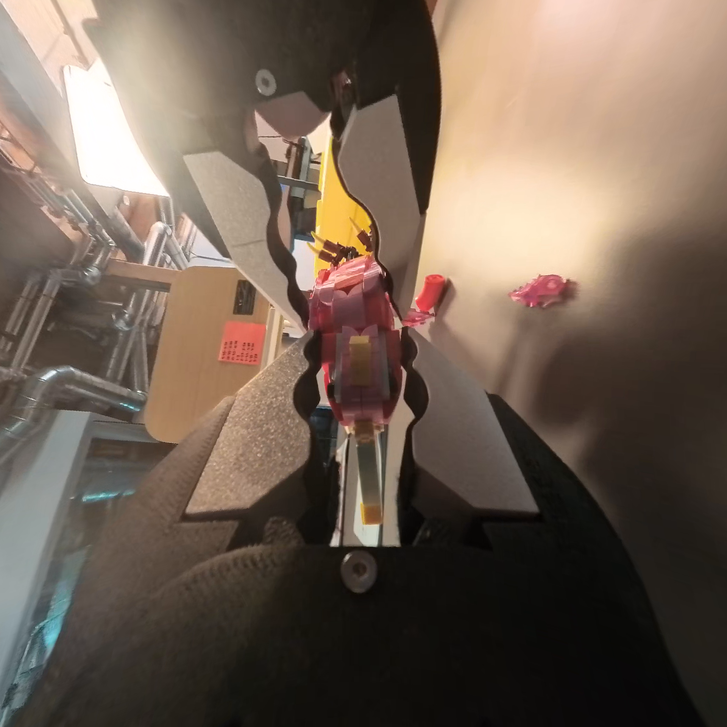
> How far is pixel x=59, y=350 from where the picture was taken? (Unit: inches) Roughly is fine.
116
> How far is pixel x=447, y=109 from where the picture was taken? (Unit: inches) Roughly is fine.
11
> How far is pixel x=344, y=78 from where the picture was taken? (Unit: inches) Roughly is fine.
4
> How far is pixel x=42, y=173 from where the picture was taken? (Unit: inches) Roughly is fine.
90
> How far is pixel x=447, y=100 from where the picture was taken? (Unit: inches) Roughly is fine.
11
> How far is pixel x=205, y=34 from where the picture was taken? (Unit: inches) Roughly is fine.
3
